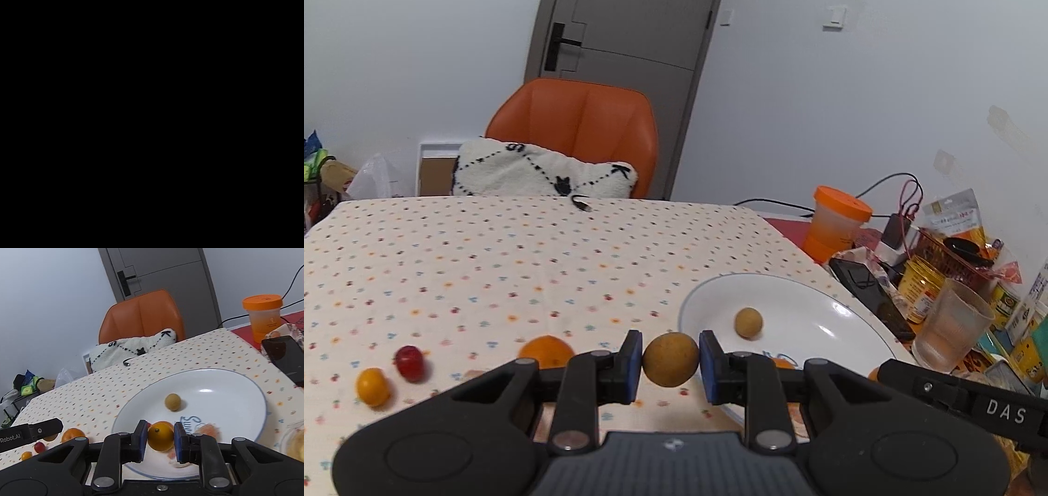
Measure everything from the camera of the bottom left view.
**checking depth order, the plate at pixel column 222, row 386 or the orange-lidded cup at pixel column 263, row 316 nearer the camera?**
the plate

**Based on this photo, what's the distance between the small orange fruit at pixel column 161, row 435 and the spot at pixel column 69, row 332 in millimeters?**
~1857 mm

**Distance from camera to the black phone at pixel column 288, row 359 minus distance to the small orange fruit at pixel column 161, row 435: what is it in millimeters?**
~175 mm

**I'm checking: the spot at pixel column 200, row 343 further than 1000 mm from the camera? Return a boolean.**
false

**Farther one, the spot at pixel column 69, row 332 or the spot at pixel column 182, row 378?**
the spot at pixel column 69, row 332

